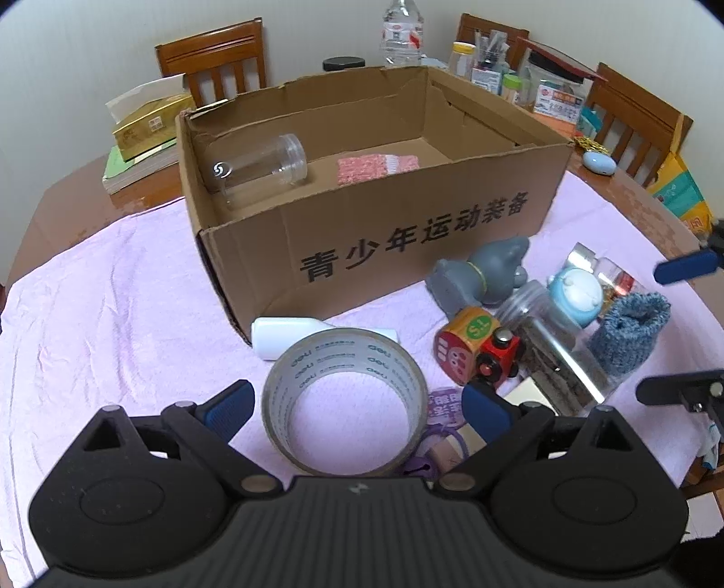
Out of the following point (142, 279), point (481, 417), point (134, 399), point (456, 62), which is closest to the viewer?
point (481, 417)

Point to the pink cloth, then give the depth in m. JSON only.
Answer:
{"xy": [113, 290], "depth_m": 0.258}

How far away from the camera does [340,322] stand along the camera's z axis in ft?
0.786

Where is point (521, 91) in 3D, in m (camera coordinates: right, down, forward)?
(0.262, -0.343, 0.416)

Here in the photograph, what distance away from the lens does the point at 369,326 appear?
0.780 feet

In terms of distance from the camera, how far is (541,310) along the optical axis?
0.639 ft

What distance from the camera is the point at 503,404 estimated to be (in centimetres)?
10.8

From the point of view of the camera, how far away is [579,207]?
33.0 cm

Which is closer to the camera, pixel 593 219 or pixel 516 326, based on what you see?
pixel 516 326

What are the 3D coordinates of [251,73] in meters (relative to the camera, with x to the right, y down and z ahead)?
(-0.387, -0.842, 0.972)

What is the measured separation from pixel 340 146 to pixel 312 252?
0.244 metres

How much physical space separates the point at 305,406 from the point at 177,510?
0.160 metres

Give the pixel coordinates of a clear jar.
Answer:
(256, 165)

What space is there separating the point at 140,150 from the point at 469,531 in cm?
54.9

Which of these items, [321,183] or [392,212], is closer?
[392,212]

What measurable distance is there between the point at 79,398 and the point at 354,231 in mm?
249

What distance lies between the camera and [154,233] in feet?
1.000

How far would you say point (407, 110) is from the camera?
36.7cm

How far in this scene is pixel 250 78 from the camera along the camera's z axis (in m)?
0.988
